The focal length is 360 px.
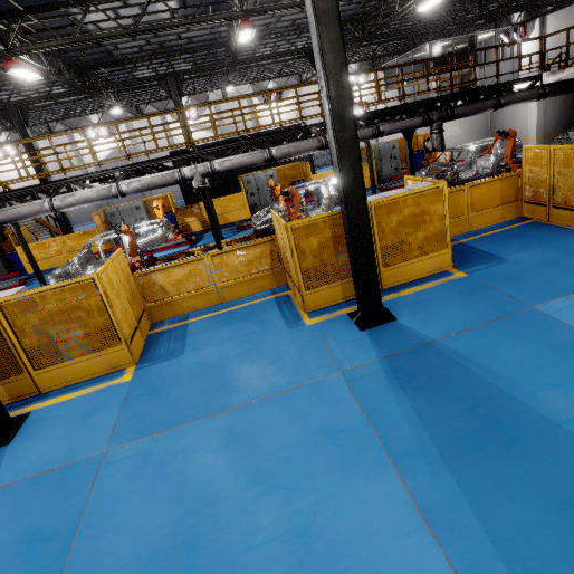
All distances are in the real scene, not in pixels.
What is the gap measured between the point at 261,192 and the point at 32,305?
15.7 m

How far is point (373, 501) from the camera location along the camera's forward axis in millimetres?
4263

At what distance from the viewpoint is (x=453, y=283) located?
8338 mm

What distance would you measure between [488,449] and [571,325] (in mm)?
3229

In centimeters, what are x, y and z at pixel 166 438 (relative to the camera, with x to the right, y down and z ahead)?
(-190, 238, 598)

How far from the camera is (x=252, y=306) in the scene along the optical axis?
9.65 metres

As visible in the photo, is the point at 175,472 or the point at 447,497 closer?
the point at 447,497

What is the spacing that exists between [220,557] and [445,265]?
7643mm

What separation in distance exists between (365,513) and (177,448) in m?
2.99

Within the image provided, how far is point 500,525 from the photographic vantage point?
3.73m

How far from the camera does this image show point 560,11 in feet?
73.1

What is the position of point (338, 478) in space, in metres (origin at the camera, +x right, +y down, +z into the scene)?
(0.66, 2.36, 4.63)

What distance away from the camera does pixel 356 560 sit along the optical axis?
3.80 meters

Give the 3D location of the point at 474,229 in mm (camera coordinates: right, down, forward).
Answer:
(5987, -1865, 11073)

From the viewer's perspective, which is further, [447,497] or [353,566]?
[447,497]

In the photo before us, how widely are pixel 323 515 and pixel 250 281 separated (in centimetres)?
675

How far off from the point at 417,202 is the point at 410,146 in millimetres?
6266

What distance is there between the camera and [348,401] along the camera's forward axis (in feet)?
18.9

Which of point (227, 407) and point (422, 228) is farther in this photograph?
point (422, 228)

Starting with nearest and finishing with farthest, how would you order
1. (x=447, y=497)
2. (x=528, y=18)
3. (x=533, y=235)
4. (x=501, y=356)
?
(x=447, y=497), (x=501, y=356), (x=533, y=235), (x=528, y=18)

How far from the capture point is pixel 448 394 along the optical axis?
212 inches

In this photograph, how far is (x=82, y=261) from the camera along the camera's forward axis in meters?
14.9

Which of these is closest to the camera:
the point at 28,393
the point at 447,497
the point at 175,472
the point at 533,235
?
the point at 447,497
